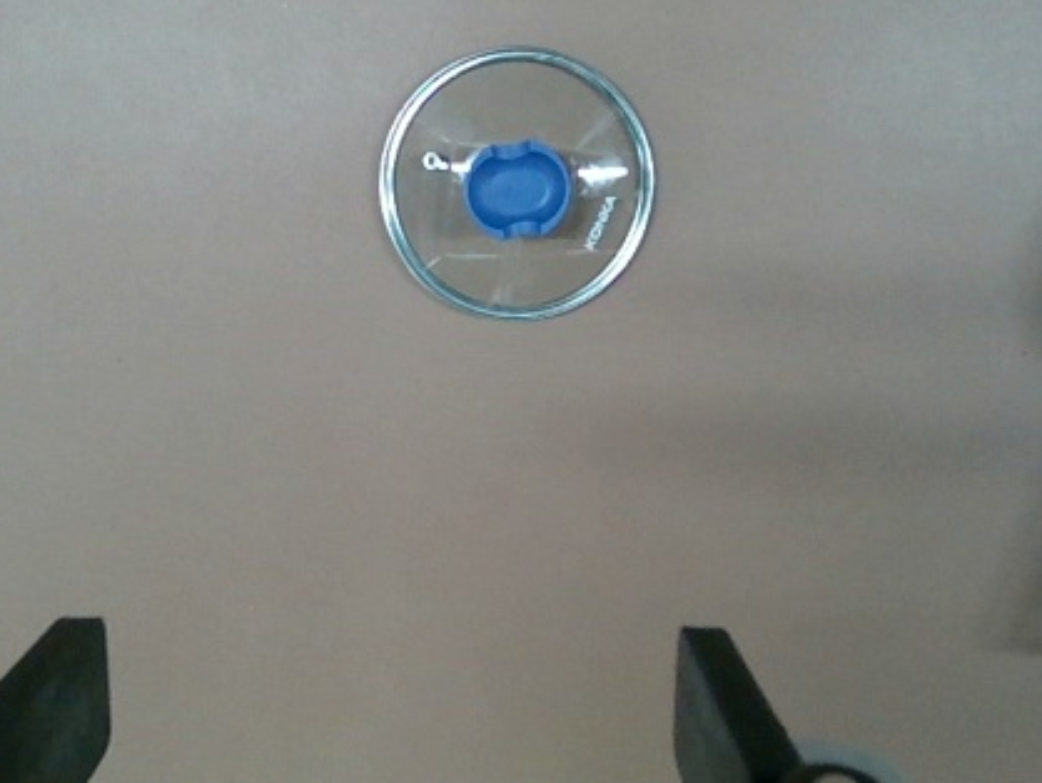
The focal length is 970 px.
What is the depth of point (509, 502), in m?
0.65
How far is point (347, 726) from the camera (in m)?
0.68
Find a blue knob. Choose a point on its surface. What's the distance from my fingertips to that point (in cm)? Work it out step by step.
Where the fingertips would meet: pixel (393, 682), depth ~ 16.4 cm
Blue knob: pixel (514, 188), depth ~ 56.3 cm
Forward = object depth - fingertip depth = 56.3 - 16.4 = 39.9 cm
Right of the fingertips ~ 4.6 cm
Down from the fingertips ~ -13.7 cm
Total distance = sqrt(forward**2 + right**2 + down**2) = sqrt(39.9**2 + 4.6**2 + (-13.7)**2) = 42.4 cm
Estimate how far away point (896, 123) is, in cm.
59.8
